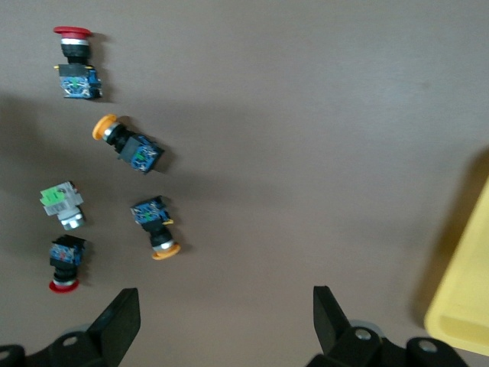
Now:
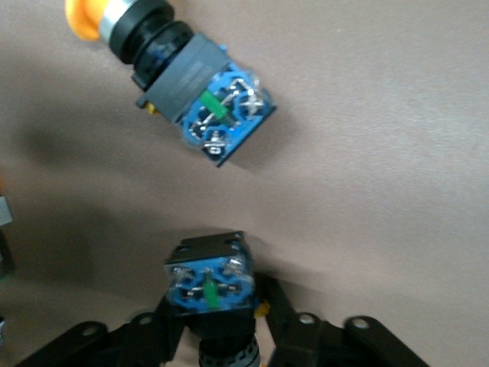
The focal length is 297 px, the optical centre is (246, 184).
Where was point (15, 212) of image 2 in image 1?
[83, 197]
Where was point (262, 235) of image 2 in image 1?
[171, 196]
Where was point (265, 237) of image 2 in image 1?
[172, 196]
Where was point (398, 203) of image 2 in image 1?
[215, 179]
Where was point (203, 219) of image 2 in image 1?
[149, 192]
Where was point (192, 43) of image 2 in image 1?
[130, 139]
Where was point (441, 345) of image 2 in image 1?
[244, 231]
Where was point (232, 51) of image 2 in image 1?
[148, 132]
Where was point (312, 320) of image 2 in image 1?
on the gripper
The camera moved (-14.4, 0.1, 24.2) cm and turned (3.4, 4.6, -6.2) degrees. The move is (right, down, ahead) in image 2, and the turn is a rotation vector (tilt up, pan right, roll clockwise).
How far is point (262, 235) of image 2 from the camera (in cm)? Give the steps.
Same point in image 1: (171, 196)
Lens distortion: small
Corrected for the turn = (171, 196) rotated by (-3.4, -4.6, 6.2) degrees = (143, 204)
Parallax in x = 143 − 262 = -119 px
Pixels from centre = 143 − 246 = -103 px
Depth = (focal length × move right − pixels from centre × move ahead) ÷ parallax = (297 × (-14.4) − (-103) × 24.2) ÷ (-119) = (-4276.8 − (-2492.6)) ÷ (-119) = -1784.2 ÷ (-119) = 15.0 cm
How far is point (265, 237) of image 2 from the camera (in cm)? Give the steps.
Same point in image 1: (172, 196)
Lens distortion: small
Corrected for the turn = (172, 196) rotated by (-3.4, -4.6, 6.2) degrees = (144, 205)
Parallax in x = 144 − 265 = -121 px
Pixels from centre = 144 − 246 = -102 px
Depth = (focal length × move right − pixels from centre × move ahead) ÷ parallax = (297 × (-14.4) − (-102) × 24.2) ÷ (-121) = (-4276.8 − (-2468.4)) ÷ (-121) = -1808.4 ÷ (-121) = 14.9 cm
